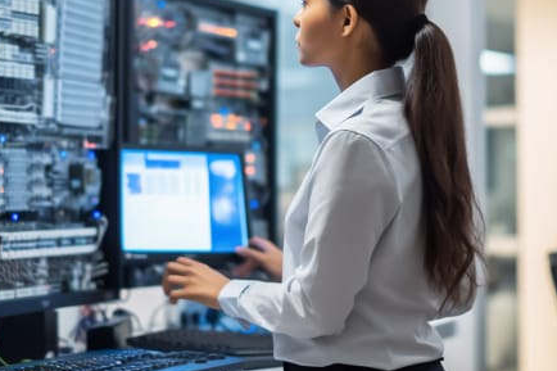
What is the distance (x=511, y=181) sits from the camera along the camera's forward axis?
6395 millimetres

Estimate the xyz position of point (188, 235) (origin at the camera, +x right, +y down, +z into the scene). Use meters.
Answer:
(-0.22, 0.12, 2.57)

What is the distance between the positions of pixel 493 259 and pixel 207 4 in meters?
3.88

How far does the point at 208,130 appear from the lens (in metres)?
2.97

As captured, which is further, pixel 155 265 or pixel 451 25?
pixel 451 25

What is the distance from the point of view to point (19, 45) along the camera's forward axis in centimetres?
225

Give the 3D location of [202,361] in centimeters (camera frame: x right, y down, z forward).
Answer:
(-15, 34, 205)

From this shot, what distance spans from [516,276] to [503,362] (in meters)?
0.51

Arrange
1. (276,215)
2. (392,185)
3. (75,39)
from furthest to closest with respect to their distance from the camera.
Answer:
(276,215) > (75,39) > (392,185)

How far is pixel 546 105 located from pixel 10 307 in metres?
4.73

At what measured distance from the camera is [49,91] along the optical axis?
234 cm

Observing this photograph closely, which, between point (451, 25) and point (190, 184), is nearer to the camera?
point (190, 184)

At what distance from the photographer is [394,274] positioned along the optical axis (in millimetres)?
1680

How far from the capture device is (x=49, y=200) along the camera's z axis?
2346 millimetres

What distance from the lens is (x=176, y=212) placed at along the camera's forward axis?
8.37ft

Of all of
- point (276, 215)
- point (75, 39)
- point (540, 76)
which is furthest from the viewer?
point (540, 76)

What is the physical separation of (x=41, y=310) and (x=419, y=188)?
94 centimetres

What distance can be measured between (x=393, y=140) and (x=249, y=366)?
73 centimetres

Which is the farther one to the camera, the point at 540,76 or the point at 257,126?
the point at 540,76

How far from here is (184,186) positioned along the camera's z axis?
2569 millimetres

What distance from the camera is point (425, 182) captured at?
1718 mm

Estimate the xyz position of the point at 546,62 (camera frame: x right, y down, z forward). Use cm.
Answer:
(157, -72, 633)

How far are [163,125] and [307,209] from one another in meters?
1.21
